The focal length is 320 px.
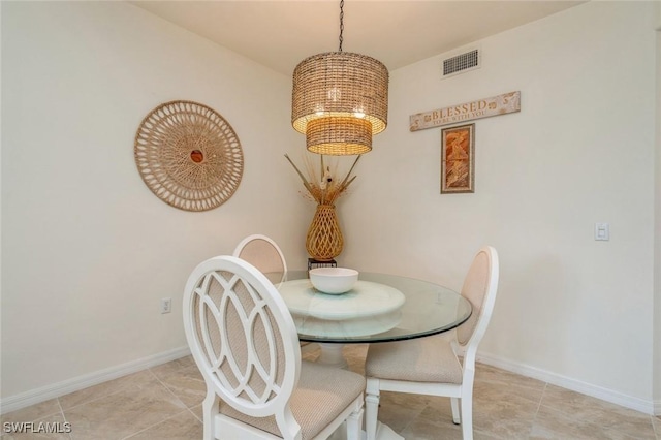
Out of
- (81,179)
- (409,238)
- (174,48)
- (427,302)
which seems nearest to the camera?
(427,302)

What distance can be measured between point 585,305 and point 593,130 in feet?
3.51

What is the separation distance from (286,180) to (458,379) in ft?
7.65

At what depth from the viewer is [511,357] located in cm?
228

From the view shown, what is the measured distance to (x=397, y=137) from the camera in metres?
2.89

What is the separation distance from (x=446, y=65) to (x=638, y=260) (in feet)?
6.02

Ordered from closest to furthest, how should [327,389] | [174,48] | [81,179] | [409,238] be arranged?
[327,389] < [81,179] < [174,48] < [409,238]

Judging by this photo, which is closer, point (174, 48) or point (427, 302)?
point (427, 302)

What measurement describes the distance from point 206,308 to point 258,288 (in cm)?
29

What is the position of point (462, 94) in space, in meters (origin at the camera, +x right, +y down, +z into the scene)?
(1.02, -0.97, 2.52)

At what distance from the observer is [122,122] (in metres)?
2.11

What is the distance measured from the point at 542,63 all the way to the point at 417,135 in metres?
0.96

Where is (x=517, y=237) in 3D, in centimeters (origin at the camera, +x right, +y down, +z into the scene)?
(131, 12, 226)

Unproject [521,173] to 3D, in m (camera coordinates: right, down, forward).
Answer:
(1.32, -0.32, 2.25)

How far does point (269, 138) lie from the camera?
119 inches

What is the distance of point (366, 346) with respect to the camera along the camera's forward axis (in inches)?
108

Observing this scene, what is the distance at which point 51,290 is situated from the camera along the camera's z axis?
1.85 m

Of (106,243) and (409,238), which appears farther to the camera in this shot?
(409,238)

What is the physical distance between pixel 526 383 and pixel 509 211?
3.73ft

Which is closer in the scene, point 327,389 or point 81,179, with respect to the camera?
point 327,389

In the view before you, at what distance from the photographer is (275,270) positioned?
2.38 m

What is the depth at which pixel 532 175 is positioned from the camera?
7.21 feet

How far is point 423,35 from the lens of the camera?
2404 millimetres
